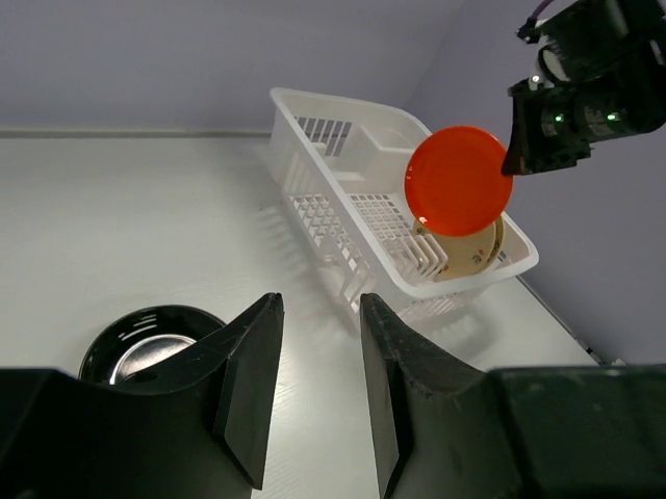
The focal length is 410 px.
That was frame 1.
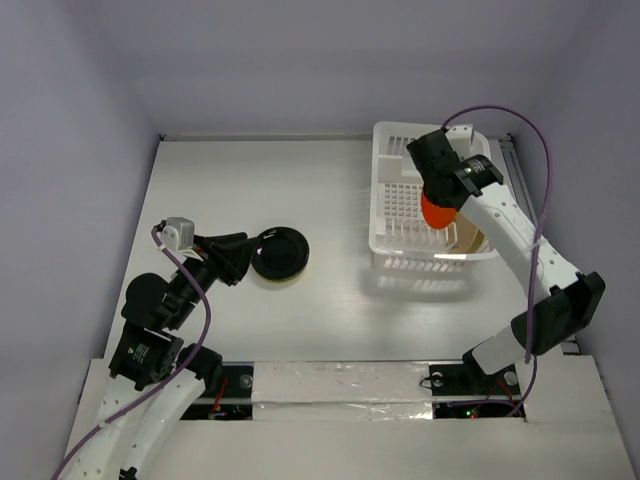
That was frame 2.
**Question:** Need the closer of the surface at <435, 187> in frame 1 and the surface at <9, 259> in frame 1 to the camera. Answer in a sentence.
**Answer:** Of the two, the surface at <435, 187> in frame 1 and the surface at <9, 259> in frame 1, the one nearest the camera is the surface at <9, 259> in frame 1.

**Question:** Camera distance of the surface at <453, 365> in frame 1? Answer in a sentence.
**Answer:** The surface at <453, 365> in frame 1 has a depth from the camera of 0.080 meters.

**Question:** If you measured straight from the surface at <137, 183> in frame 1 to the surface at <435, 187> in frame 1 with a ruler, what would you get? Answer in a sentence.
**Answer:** From the surface at <137, 183> in frame 1 to the surface at <435, 187> in frame 1 it is 0.443 meters.

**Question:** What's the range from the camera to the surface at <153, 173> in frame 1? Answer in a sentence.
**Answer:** The surface at <153, 173> in frame 1 sits 0.640 meters from the camera.

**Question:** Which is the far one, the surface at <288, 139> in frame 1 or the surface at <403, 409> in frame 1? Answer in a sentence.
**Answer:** Between the surface at <403, 409> in frame 1 and the surface at <288, 139> in frame 1, the one that lies farther from the camera is the surface at <288, 139> in frame 1.

